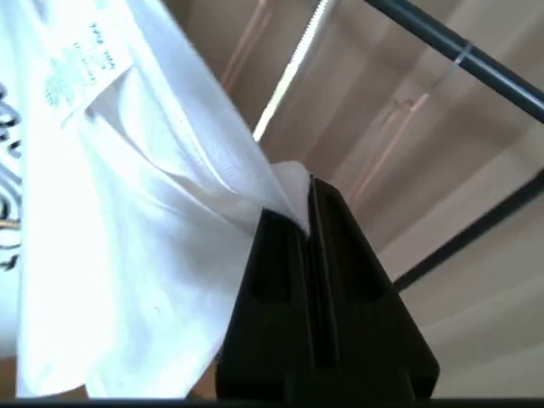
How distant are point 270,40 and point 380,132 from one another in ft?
0.954

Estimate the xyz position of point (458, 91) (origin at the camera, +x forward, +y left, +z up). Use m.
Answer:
(0.639, -0.325, 0.196)

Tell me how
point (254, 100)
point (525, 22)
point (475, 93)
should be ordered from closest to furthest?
point (525, 22) → point (475, 93) → point (254, 100)

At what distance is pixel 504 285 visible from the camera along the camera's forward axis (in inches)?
30.96

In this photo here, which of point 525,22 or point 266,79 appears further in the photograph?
point 266,79

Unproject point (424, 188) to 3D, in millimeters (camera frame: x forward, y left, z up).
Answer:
(759, -315, 31)

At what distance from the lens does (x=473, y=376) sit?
3.263 ft

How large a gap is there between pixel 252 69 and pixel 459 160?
0.467 m

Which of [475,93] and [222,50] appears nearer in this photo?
[475,93]

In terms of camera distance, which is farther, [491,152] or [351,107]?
[351,107]

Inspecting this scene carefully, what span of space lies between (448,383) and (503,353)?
238 mm

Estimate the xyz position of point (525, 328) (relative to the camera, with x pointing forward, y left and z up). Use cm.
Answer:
(82.1, -57.1, -28.0)

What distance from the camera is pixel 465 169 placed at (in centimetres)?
68.8

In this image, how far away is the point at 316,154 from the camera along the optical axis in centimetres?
87.6

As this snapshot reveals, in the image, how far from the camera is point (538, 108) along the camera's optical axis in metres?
0.348

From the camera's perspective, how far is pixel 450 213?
74.7 cm

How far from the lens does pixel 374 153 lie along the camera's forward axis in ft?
2.563

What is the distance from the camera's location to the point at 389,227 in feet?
2.805

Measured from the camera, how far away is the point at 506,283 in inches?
30.82

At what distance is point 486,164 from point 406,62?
0.760 feet

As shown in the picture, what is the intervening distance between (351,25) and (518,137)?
0.343 metres

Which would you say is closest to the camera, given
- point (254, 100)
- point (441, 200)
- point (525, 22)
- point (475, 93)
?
point (525, 22)

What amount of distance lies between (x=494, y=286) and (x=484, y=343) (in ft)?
0.681
